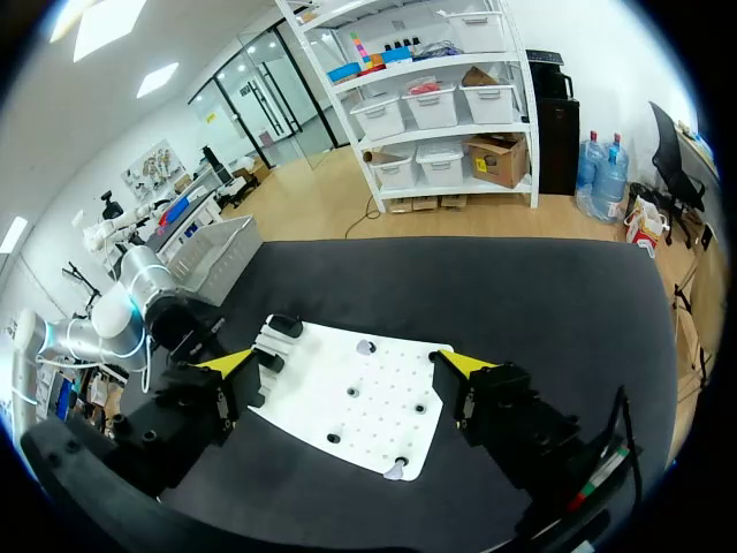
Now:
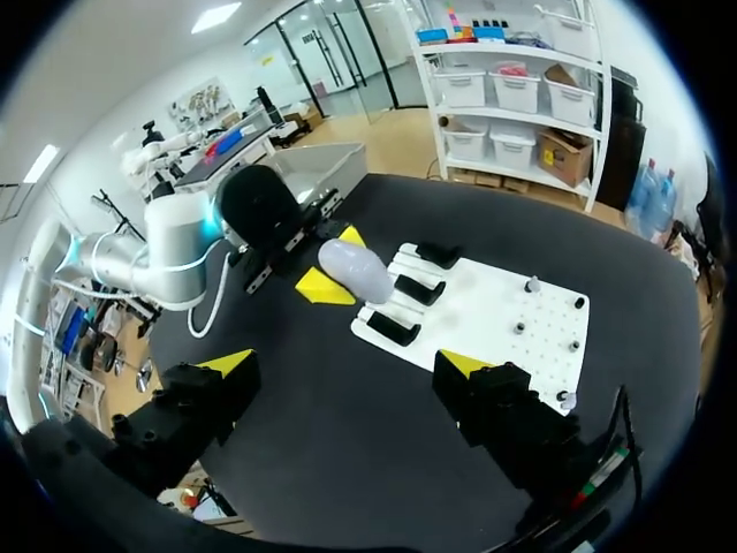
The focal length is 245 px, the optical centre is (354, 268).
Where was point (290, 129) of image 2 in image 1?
[239, 185]
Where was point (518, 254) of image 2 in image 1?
[372, 308]
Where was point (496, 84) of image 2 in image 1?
[411, 106]
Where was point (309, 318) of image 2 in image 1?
hidden
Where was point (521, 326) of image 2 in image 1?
[353, 391]
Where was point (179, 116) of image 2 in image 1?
[134, 183]
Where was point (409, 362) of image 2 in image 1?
[267, 420]
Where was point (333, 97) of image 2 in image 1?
[277, 145]
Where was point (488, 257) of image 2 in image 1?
[340, 317]
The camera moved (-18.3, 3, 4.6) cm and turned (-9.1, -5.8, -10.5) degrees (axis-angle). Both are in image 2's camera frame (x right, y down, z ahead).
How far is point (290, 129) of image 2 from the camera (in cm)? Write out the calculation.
Match in image 1: (239, 185)
Lens distortion: too large to triangulate
Depth by eye ≈ 335.0 cm
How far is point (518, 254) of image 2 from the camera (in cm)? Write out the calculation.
Match in image 1: (372, 308)
Lens distortion: too large to triangulate
Depth by eye ≈ 29.4 cm
